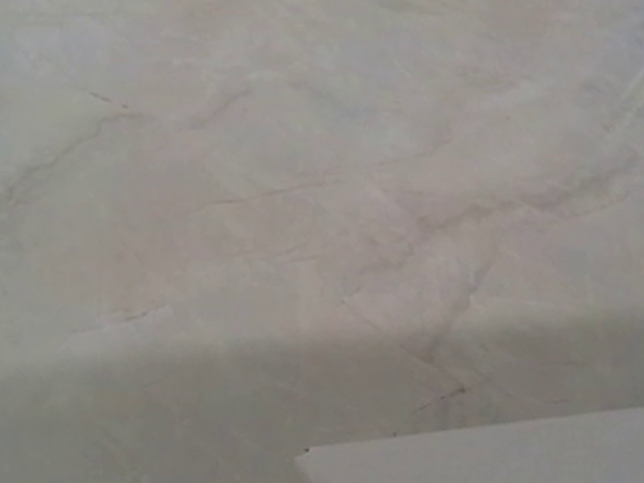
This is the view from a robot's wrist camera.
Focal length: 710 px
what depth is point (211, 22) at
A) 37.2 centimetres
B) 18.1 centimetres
A
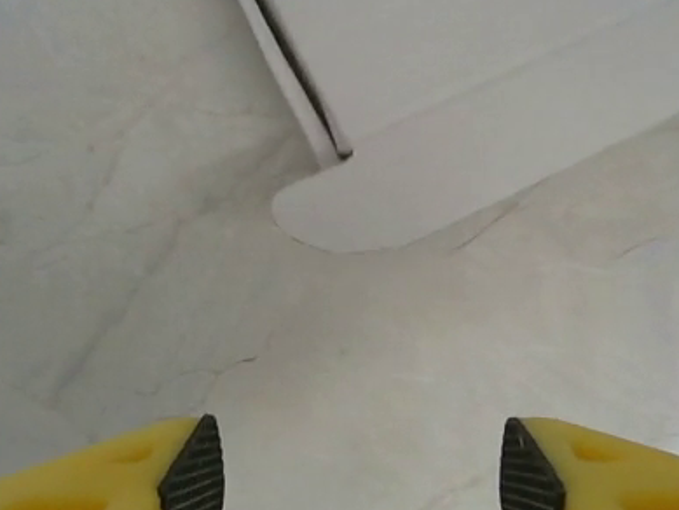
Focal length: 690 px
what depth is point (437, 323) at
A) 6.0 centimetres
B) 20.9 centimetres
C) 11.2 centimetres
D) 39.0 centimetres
B
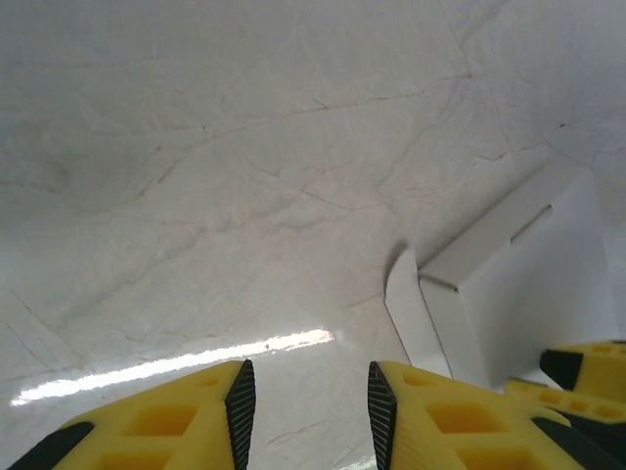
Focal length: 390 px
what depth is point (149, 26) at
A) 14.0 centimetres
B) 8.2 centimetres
A
